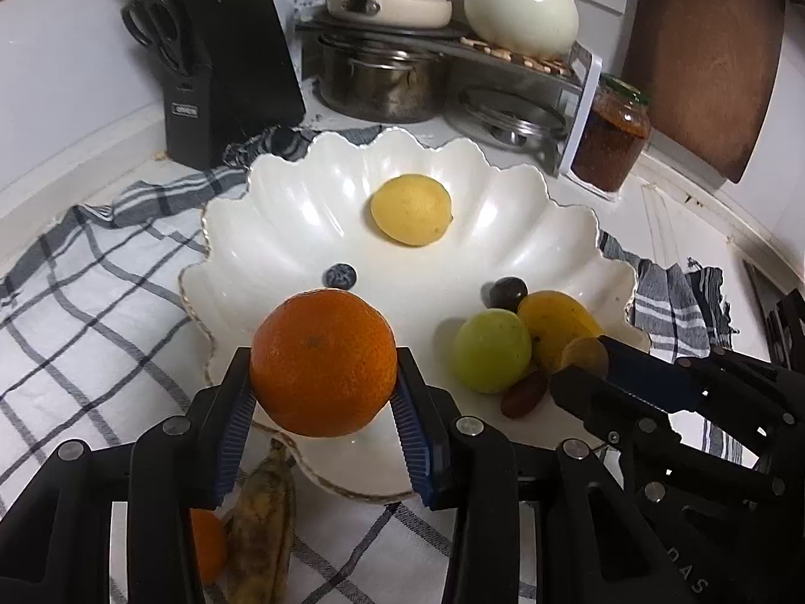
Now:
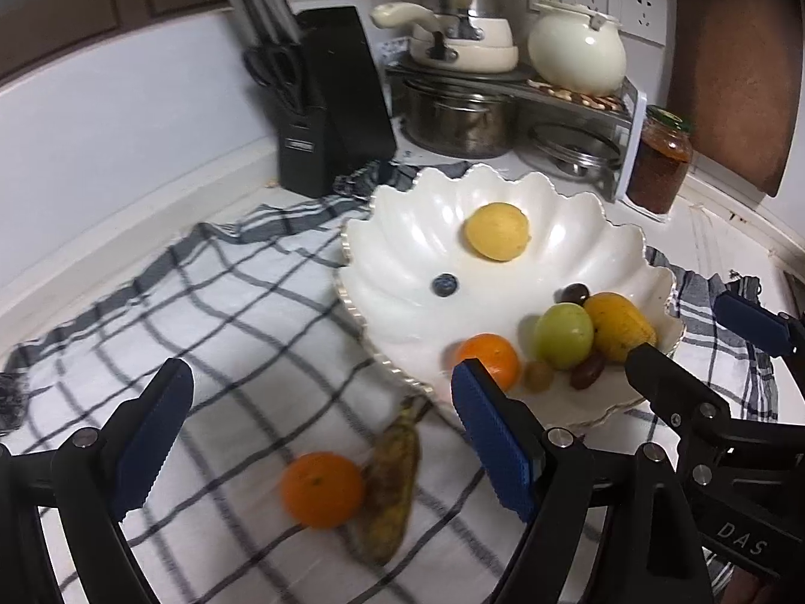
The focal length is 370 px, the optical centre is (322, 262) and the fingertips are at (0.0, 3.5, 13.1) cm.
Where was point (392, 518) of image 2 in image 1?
[258, 587]
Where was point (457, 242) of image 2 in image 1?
[361, 223]
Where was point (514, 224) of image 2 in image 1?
[431, 200]
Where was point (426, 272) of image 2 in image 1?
[317, 261]
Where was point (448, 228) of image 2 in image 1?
[350, 205]
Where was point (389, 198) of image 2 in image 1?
[271, 170]
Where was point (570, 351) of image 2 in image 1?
[501, 371]
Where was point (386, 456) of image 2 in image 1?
[250, 509]
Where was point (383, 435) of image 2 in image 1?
[249, 480]
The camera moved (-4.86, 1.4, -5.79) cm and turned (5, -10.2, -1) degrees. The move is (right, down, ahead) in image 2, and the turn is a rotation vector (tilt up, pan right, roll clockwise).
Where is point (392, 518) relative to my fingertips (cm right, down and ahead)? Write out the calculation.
In image 1: (258, 587)
Lens distortion: too large to triangulate
Depth by eye: about 16.1 cm
Right of the camera: about 3.7 cm
Down from the camera: about 13.7 cm
From the fingertips = (right, down, depth) - fingertips = (3.7, 13.7, 16.1) - (0.0, 3.5, 13.1) = (3.7, 10.2, 3.0) cm
Would the fingertips close on that exact spot? no
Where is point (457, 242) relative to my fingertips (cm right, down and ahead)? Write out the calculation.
In image 1: (361, 223)
Lens distortion: too large to triangulate
Depth by eye: about 35.0 cm
Right of the camera: about 13.4 cm
Down from the camera: about -1.9 cm
From the fingertips = (right, down, depth) - fingertips = (13.4, -1.9, 35.0) - (0.0, 3.5, 13.1) = (13.4, -5.4, 21.9) cm
Would the fingertips close on that exact spot? no
